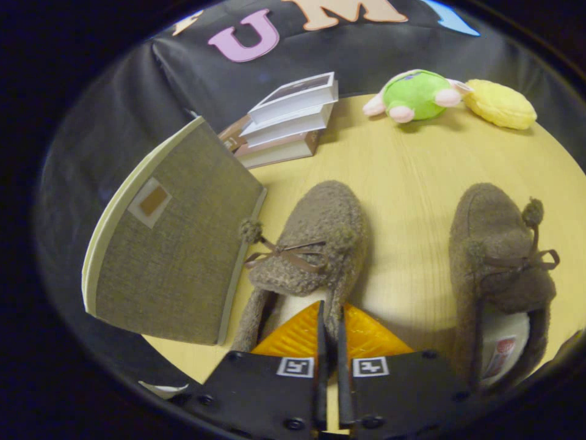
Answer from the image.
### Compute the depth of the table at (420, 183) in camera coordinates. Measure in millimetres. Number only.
206

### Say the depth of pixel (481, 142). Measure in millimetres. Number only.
186

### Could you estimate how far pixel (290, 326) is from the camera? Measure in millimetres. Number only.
104

